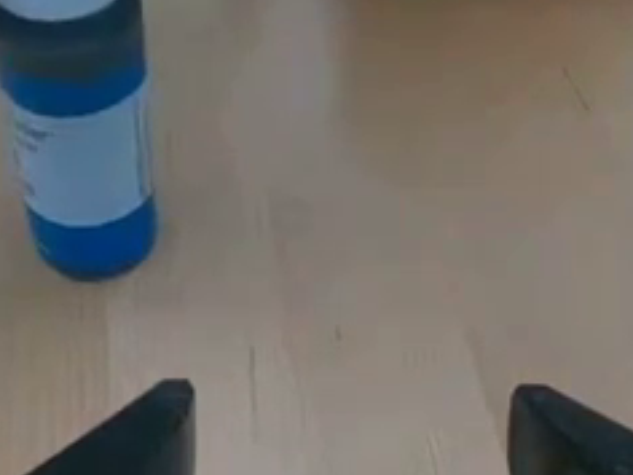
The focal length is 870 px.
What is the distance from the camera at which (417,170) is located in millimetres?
270

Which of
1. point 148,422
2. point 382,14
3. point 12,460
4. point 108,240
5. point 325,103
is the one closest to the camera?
point 148,422

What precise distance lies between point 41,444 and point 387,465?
8.1 centimetres

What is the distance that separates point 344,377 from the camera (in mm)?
218

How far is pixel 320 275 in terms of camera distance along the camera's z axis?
0.239m

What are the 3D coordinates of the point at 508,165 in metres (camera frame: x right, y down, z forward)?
(0.059, -0.022, 0.276)

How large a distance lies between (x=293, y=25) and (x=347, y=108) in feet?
0.152

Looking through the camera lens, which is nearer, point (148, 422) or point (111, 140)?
point (148, 422)

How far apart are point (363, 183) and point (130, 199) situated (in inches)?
3.02

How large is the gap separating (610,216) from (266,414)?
12.4 centimetres

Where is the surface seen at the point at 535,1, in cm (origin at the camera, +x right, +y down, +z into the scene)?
(8.1, -8.8, 33.7)

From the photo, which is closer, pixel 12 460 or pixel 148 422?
pixel 148 422

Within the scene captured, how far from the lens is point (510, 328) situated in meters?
0.234

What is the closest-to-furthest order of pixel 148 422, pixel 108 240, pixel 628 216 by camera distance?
pixel 148 422 < pixel 108 240 < pixel 628 216

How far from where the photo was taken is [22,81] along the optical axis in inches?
7.39

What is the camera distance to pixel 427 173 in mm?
270

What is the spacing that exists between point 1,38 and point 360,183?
11.6 centimetres

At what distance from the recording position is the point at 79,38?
0.181m

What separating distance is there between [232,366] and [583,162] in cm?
13.4

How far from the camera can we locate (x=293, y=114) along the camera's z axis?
0.926 feet

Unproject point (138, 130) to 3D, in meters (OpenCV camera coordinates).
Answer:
(-0.043, -0.025, 0.207)

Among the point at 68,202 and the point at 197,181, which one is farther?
the point at 197,181

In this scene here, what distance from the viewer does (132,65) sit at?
0.195m
